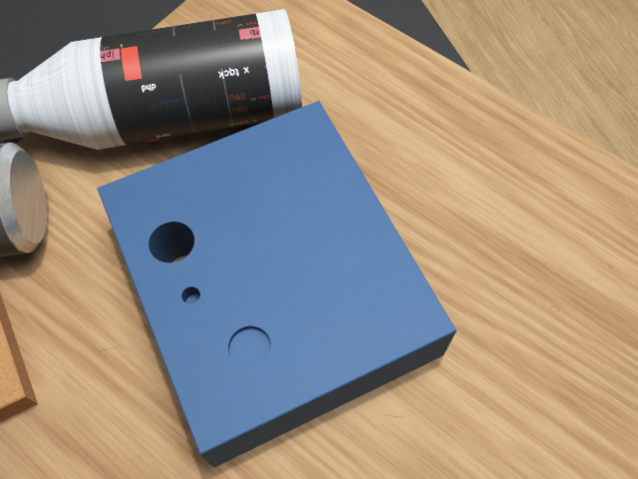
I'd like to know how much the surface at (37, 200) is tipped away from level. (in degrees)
90

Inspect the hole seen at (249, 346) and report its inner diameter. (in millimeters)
18

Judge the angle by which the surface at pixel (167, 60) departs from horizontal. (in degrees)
18

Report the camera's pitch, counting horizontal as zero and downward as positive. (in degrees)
64

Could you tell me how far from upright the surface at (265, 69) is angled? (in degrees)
47

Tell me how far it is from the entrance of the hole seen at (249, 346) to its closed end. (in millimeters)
4

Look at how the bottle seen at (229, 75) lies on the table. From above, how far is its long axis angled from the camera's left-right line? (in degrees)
11

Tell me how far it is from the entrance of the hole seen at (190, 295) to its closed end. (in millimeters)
10

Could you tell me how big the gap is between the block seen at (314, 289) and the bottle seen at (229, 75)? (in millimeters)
7

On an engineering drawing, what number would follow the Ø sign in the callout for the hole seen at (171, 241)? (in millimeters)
21

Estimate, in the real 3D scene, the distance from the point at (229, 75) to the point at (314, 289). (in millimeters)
116

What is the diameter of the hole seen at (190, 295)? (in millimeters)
8

